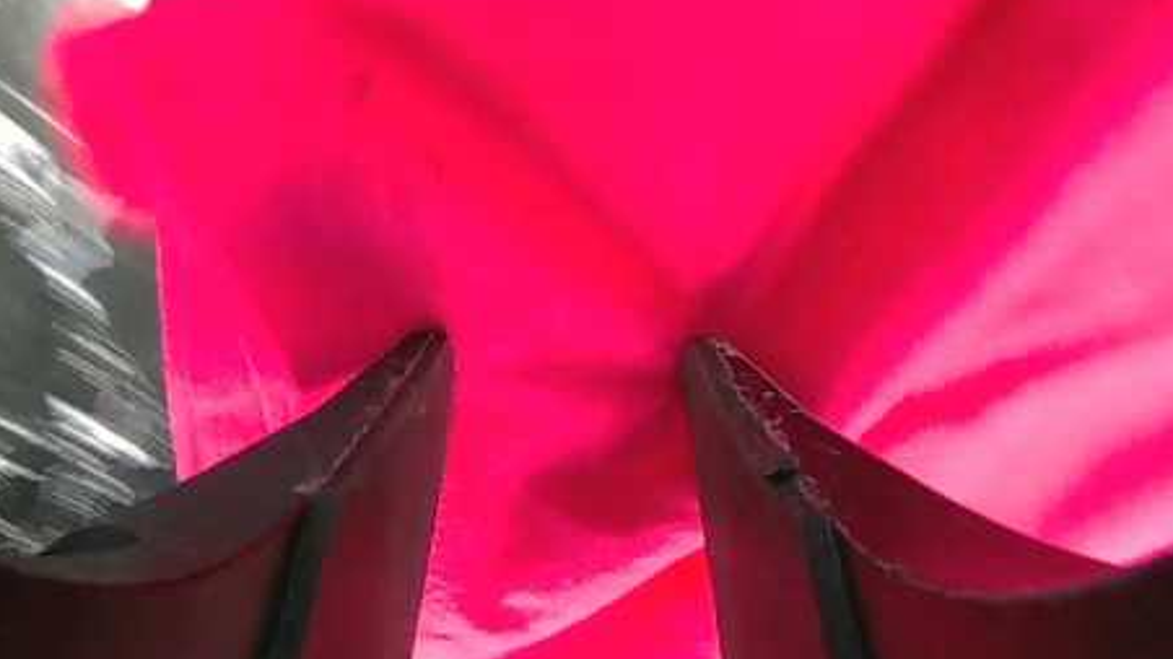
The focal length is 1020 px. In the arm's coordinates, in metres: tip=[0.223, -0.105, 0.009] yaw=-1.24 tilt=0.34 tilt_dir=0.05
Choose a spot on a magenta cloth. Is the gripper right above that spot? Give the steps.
Magenta cloth: at (1013, 146)
Where the gripper would land: (562, 366)
Offset right in the picture: about 0.057 m
Offset up in the picture: about 0.037 m
Picture right, in the arm's axes = (cos(yaw), sin(yaw)) = (cos(-1.24), sin(-1.24)) = (0.325, -0.946)
Picture up, in the arm's axes = (-sin(yaw), cos(yaw)) = (0.946, 0.325)
Move = offset right * picture right + offset up * picture up = 0.057 * (0.325, -0.946) + 0.037 * (0.946, 0.325) = (0.054, -0.042) m
New position = tip + move = (0.223, -0.105) + (0.054, -0.042) = (0.277, -0.147) m
Distance to move = sqrt(0.054^2 + (-0.042)^2) = 0.068 m
Lined up (within 0.02 m)? 0.068 >= 0.02, so no
